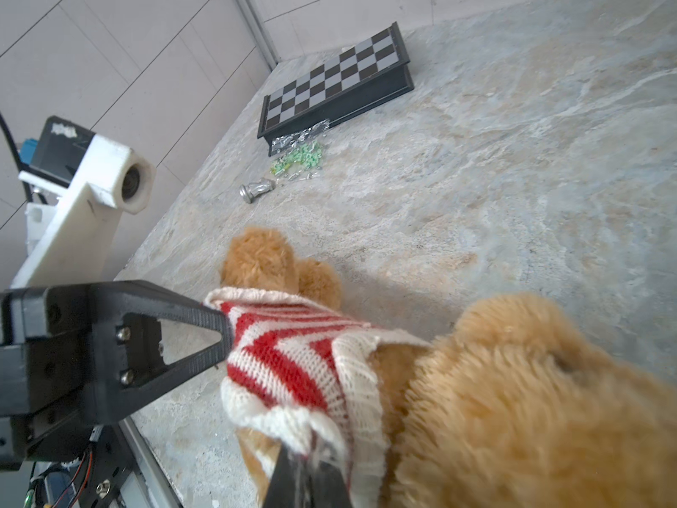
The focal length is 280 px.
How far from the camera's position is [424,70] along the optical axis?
1.520 ft

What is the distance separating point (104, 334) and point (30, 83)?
578mm

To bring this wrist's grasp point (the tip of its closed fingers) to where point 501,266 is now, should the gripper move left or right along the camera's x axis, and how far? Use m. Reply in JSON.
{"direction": "right", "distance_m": 0.152}

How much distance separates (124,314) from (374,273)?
0.754ft

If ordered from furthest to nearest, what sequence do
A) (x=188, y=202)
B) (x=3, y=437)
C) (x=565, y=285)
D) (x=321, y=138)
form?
(x=188, y=202), (x=321, y=138), (x=565, y=285), (x=3, y=437)

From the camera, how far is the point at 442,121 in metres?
0.392

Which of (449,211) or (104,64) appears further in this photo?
(104,64)

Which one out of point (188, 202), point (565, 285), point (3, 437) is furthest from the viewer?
point (188, 202)

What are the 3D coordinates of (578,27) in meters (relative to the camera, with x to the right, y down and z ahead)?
(0.269, -0.242, 0.390)

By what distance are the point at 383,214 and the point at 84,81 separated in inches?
22.93

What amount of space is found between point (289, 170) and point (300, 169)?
2.3 cm

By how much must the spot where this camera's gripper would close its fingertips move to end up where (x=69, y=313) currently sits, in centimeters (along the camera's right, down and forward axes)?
(-10.8, -3.2, 2.3)

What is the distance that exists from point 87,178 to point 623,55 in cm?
48.2

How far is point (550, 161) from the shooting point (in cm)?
30.8

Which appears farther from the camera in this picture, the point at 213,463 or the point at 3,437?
the point at 213,463

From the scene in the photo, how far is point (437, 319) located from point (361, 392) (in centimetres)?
18.7

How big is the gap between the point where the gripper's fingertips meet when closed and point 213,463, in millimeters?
244

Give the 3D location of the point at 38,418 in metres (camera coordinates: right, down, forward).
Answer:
(-0.129, 0.065, 0.102)

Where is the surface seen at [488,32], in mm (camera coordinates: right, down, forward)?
(201, -286, 452)

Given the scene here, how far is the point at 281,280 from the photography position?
0.707ft

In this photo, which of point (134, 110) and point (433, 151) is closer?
point (433, 151)

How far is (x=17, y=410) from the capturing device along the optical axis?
93mm

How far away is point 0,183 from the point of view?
41.0 centimetres

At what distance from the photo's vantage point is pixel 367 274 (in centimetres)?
31.1

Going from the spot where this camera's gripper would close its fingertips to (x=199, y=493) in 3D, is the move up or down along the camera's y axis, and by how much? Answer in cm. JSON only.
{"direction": "down", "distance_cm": 16.0}

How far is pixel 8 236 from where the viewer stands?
42.5 cm

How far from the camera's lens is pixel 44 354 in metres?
0.103
